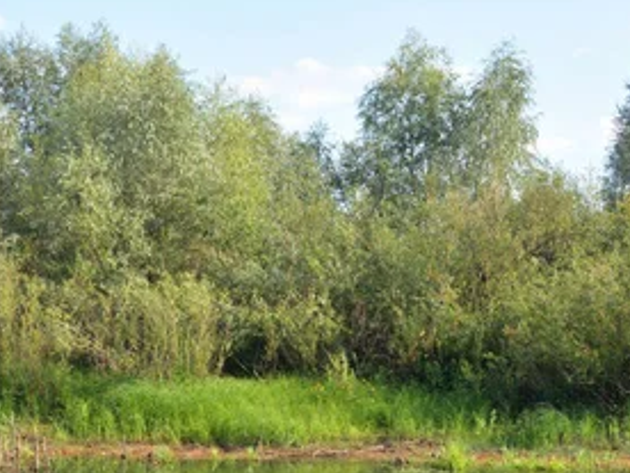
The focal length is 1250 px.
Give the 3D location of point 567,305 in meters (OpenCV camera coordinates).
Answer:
(4.84, 1.34, 24.71)

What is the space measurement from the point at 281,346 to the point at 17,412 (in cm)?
607

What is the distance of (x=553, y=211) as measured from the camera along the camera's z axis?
29.6m

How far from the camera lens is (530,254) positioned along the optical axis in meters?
29.3

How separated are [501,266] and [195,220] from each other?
7367mm

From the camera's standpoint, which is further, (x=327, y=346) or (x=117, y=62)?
(x=117, y=62)

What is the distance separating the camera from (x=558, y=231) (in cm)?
2942

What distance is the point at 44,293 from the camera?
2725cm

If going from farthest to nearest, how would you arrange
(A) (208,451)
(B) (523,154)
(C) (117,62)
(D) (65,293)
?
(B) (523,154) > (C) (117,62) > (D) (65,293) > (A) (208,451)

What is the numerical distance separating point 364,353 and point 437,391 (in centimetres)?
236

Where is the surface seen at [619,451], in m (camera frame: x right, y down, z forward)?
(5.18, 3.68, 21.84)

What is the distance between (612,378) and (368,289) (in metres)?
6.01

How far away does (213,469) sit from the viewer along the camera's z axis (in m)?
20.8

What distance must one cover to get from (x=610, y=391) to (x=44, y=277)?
13049mm

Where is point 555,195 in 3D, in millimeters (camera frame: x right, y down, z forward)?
(5578, -944, 29913)

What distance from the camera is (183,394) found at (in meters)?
24.4

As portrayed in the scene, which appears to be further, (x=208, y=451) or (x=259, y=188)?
(x=259, y=188)

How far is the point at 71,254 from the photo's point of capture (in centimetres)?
2918

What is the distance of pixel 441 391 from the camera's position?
1027 inches

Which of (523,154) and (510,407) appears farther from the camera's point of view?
(523,154)

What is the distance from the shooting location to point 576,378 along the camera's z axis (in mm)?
24642

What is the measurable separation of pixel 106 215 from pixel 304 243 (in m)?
4.67

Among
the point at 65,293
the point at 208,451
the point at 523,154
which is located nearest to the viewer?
the point at 208,451
